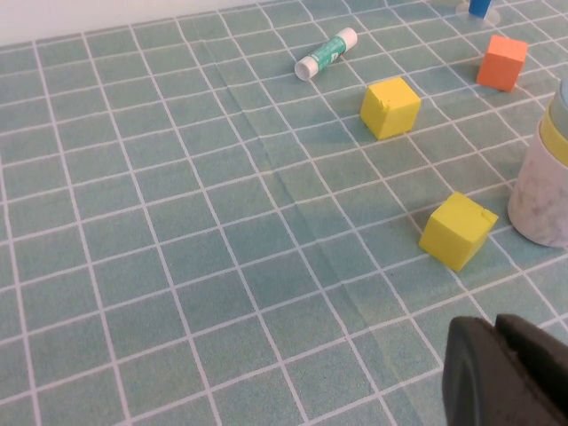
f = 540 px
How far does the camera sit from the yellow cube at (456, 231)?
1) 54.5 cm
2) 79.6 cm
3) 37.3 cm
3) 37.3 cm

Am I right that the yellow cube at (456, 231) is wider than 9.1 cm?
1) Yes
2) No
2) No

Can you estimate how far the glue stick at (328, 52) is from the yellow cube at (456, 231)?
1) 13.4 cm
2) 24.8 cm
2) 24.8 cm

